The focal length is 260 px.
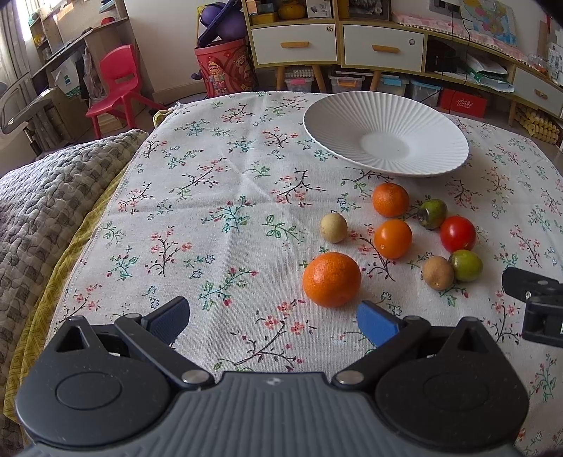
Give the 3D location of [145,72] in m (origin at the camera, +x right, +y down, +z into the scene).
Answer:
(-0.843, -1.108, 1.307)

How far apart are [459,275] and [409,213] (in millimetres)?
87

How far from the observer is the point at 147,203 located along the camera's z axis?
0.29m

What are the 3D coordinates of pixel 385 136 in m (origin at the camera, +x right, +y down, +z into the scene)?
(0.154, -0.143, 0.318)

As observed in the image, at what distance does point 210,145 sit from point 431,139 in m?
0.31

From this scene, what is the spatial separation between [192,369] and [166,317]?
0.188 ft

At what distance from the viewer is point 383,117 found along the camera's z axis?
1.080 feet

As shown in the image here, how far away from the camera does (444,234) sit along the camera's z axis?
0.20 metres

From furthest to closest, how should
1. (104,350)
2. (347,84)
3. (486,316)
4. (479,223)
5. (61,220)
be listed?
(347,84) > (61,220) > (479,223) > (486,316) > (104,350)

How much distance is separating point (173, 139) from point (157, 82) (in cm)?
146.5

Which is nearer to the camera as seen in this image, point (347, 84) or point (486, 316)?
point (486, 316)

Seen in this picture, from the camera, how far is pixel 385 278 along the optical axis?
8.01 inches

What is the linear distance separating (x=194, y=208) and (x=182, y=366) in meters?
0.23

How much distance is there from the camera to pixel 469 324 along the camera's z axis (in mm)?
75

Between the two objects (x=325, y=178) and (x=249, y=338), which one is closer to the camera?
(x=249, y=338)

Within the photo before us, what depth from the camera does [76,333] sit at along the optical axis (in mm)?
73

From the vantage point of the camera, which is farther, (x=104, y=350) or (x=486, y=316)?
(x=486, y=316)

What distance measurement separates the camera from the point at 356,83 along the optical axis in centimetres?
104.3

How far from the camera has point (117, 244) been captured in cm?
26.1

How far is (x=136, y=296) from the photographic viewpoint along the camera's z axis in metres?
0.22

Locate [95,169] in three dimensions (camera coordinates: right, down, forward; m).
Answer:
(-0.284, -0.113, 0.338)

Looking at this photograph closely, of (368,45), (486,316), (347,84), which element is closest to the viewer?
(486,316)

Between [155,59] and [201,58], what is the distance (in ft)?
1.75
